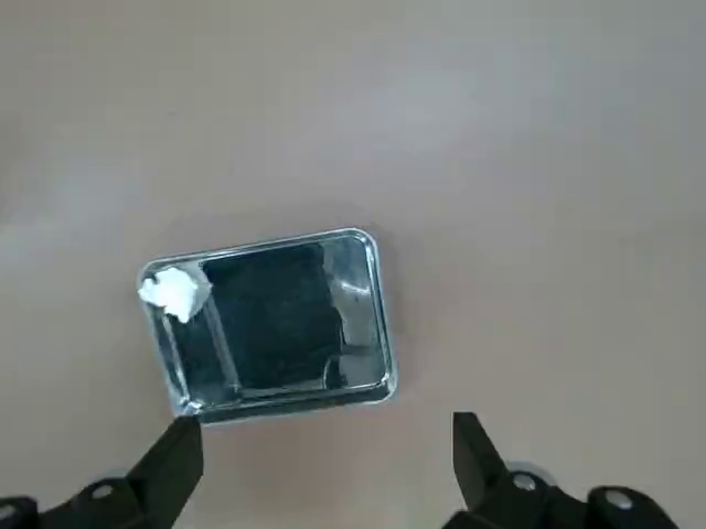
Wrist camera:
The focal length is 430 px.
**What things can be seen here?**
A shiny metal tray, a white scrap and black gripper fingers

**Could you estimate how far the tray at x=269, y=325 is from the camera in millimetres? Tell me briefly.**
Close to 482 millimeters.

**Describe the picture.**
A shiny rectangular tray with a small white scrap in one corner lies on a plain pale surface, with two black gripper fingers reaching in from the bottom edge.

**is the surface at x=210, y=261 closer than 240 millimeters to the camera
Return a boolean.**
false

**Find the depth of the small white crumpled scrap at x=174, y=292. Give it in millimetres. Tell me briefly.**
Looks like 476 millimeters.

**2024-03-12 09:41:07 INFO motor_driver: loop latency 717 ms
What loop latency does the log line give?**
717 ms

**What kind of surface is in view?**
It is a plain, smooth, pale beige-grey surface.

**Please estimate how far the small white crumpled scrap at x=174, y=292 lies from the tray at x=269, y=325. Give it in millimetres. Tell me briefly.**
Looks like 112 millimeters.

